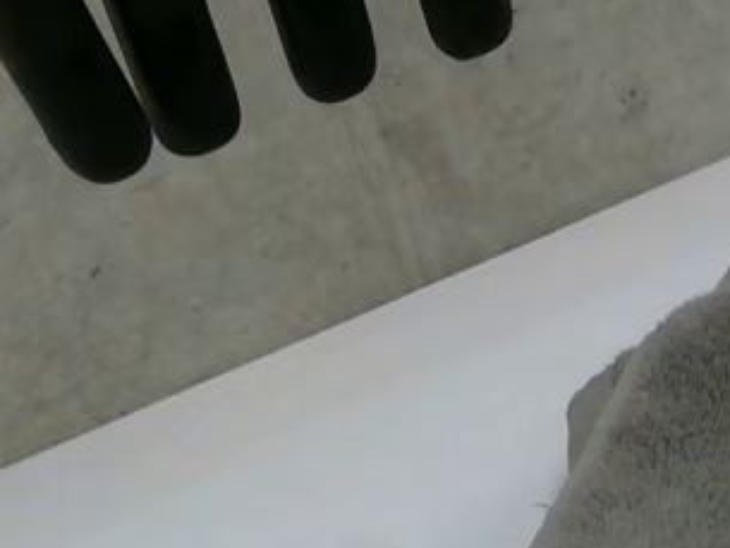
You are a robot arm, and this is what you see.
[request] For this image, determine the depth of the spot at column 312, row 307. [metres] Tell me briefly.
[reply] The estimated depth of the spot at column 312, row 307 from the camera is 0.681 m.
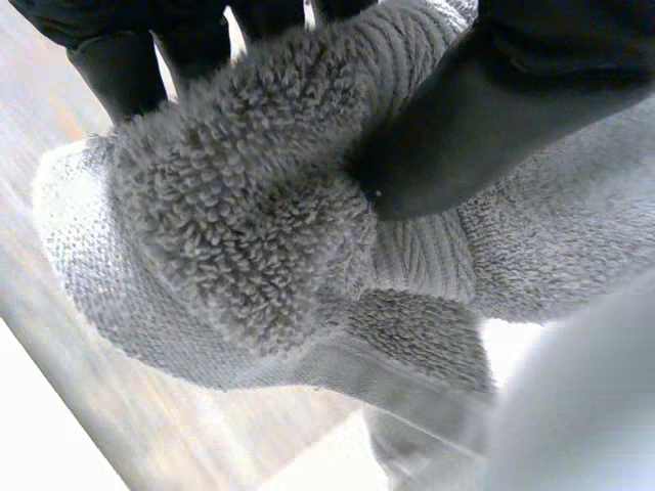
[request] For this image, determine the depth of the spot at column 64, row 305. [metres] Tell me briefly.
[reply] The estimated depth of the spot at column 64, row 305 from the camera is 0.564 m.
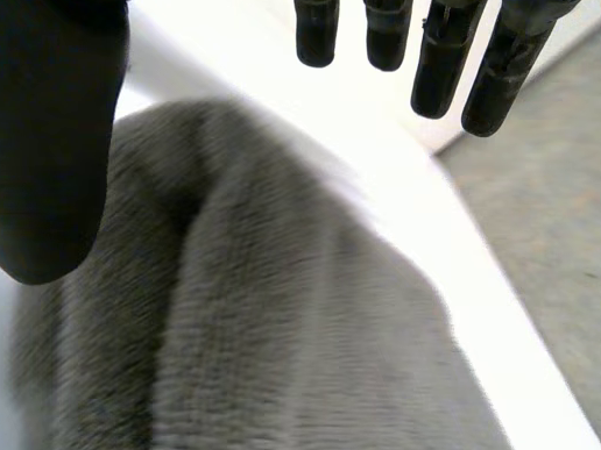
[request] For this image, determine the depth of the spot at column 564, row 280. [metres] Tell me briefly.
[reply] The estimated depth of the spot at column 564, row 280 from the camera is 0.646 m.
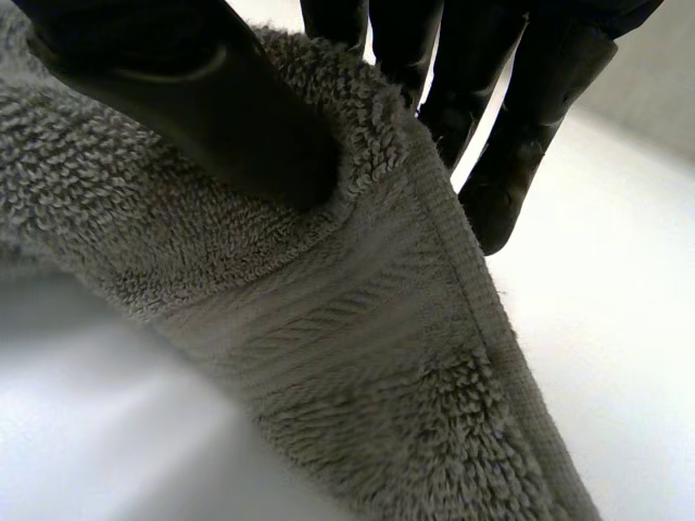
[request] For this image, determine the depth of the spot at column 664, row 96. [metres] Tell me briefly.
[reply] The estimated depth of the spot at column 664, row 96 from the camera is 0.547 m.
